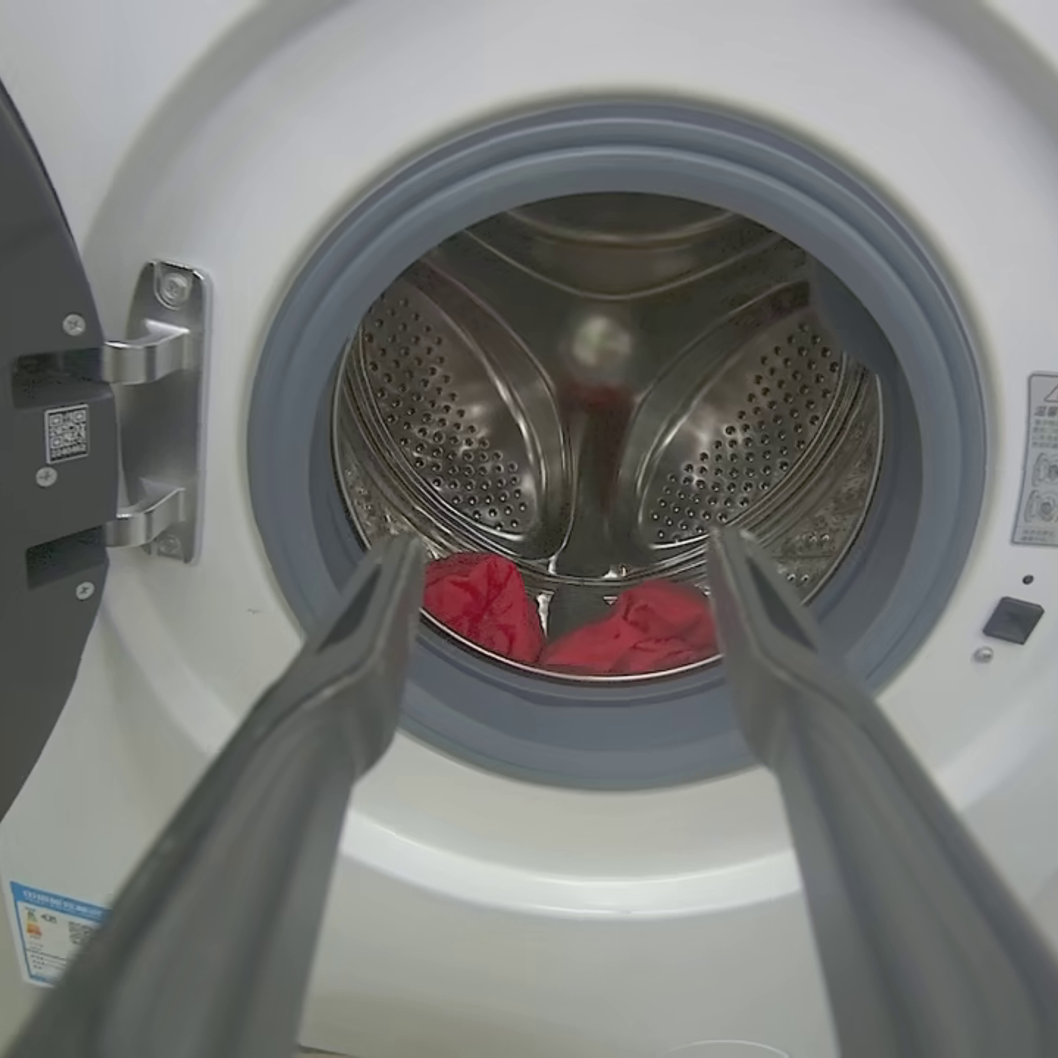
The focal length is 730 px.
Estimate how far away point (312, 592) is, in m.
0.36
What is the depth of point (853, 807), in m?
0.07
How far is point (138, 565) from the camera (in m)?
0.36
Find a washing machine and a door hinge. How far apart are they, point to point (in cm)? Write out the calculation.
Washing machine: at (175, 296), depth ~ 30.4 cm
Door hinge: at (149, 365), depth ~ 29.1 cm
Gap in the image plane ~ 3.2 cm
Depth gap = 30.4 - 29.1 = 1.3 cm
Total distance = sqrt(gap in the image plane**2 + depth gap**2) = sqrt(3.2**2 + 1.3**2) = 3.5 cm
